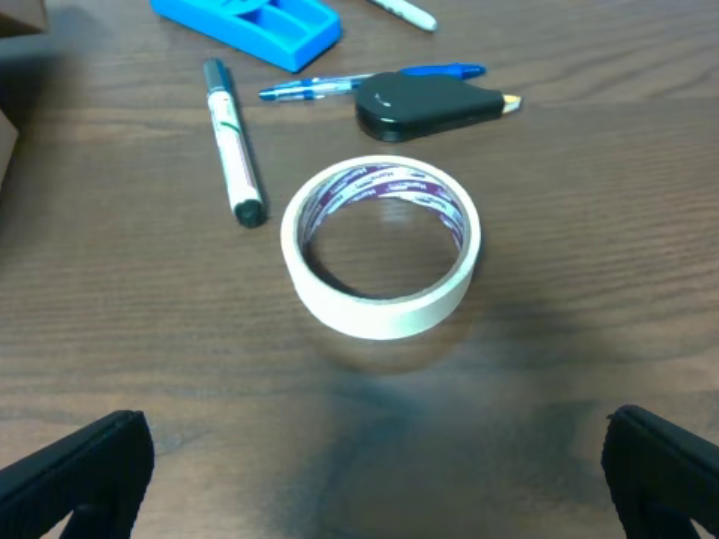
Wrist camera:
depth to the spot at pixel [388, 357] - 21.0 centimetres
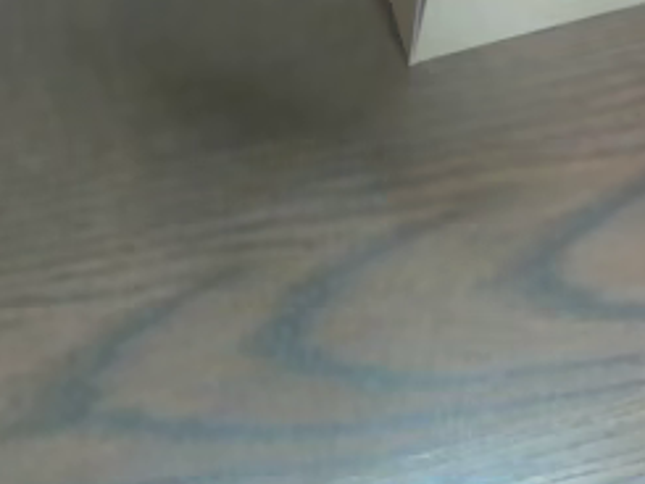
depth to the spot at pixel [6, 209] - 37.0 centimetres
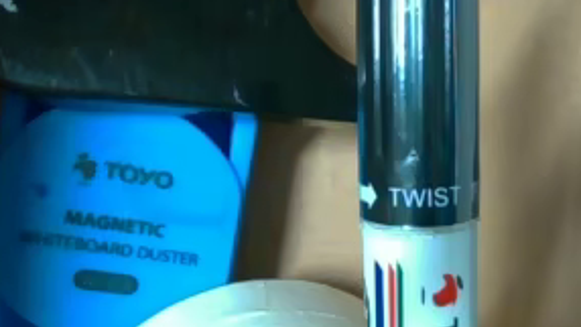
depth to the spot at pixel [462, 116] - 7.2 centimetres
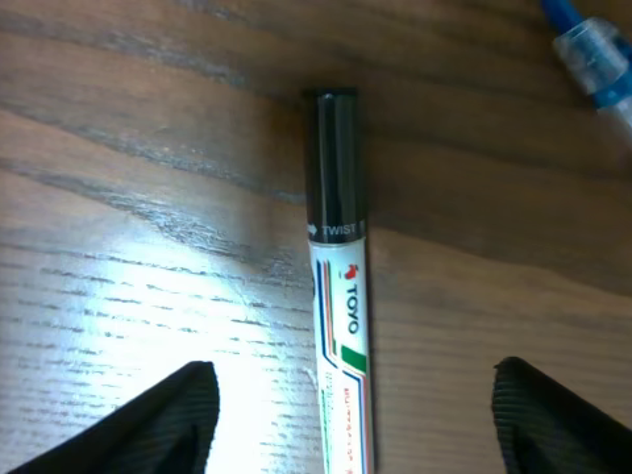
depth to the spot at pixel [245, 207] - 12.0 centimetres
